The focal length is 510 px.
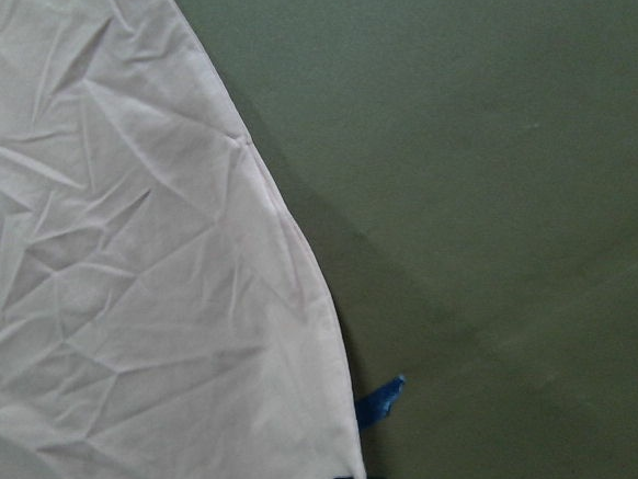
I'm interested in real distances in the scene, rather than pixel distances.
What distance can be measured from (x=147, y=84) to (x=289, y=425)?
151mm

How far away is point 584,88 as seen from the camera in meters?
0.18

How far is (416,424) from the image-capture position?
0.630 ft

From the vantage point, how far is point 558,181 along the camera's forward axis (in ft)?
0.61

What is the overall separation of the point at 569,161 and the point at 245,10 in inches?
5.47

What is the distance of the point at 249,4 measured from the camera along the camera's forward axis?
20.5 cm

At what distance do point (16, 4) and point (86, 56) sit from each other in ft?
0.14

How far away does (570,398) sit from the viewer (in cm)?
18.3

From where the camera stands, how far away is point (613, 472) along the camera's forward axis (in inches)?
7.12

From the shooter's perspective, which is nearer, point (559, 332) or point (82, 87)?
point (559, 332)

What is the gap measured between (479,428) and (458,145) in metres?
0.11

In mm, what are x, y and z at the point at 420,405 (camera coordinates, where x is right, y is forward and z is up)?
(38, 192, -62)

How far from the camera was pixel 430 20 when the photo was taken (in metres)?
0.19

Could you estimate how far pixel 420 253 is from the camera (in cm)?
19.3

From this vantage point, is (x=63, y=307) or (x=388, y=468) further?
(x=63, y=307)

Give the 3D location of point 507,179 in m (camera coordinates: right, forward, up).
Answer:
(0.070, 0.188, 0.022)

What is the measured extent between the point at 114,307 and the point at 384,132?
13.3 cm

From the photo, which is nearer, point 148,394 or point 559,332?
point 559,332

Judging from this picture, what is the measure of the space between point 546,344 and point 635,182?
0.07 metres

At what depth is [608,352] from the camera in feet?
0.59

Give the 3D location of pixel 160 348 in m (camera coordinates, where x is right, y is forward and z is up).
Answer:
(-0.065, 0.210, -0.045)
